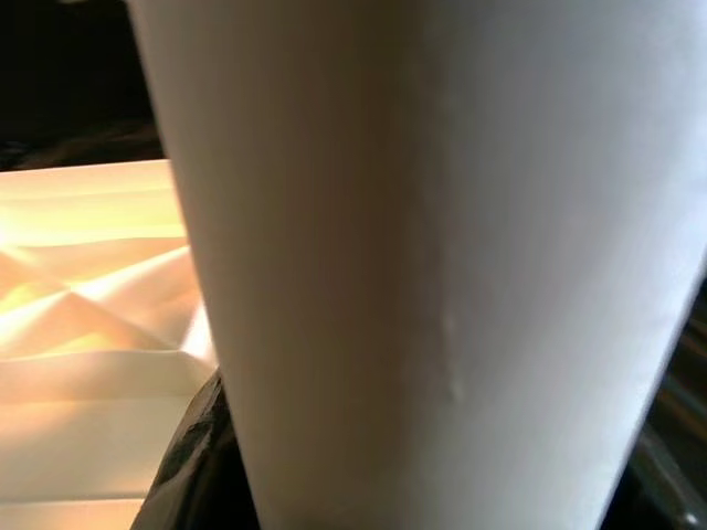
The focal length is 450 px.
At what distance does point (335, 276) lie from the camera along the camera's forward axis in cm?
5.2

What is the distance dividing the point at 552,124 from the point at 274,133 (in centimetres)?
2.9

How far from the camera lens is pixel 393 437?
0.191 ft

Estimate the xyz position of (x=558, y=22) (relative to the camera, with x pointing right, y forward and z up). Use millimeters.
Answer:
(19, 42, 22)

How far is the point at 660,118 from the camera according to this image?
0.154 ft

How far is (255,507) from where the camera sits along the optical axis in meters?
0.067

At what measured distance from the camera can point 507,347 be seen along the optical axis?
0.053m

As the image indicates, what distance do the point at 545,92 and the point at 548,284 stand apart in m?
0.021

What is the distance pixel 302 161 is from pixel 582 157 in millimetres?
30

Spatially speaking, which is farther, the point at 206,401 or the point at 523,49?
the point at 206,401

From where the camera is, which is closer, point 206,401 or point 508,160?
point 508,160

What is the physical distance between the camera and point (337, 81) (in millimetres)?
45

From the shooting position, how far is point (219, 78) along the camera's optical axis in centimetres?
4.8

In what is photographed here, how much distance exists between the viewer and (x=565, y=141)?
46 millimetres

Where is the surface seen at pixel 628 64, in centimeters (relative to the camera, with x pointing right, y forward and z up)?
(2.7, 4.5, 1.9)

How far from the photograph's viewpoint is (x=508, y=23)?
4.2 centimetres

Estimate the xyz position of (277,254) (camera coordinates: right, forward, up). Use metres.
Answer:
(-0.009, 0.053, 0.000)

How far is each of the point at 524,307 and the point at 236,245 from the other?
0.035 meters
